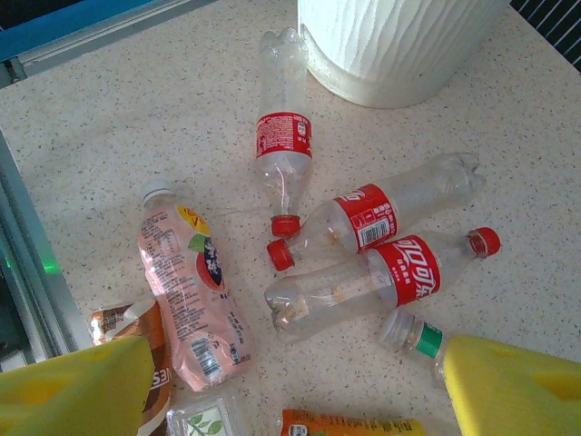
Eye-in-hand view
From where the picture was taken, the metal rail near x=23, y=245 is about 15.6 in away.
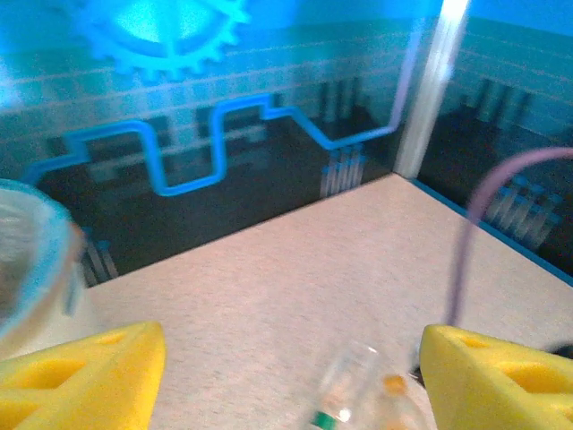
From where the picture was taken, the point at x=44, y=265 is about 11.3 in away.
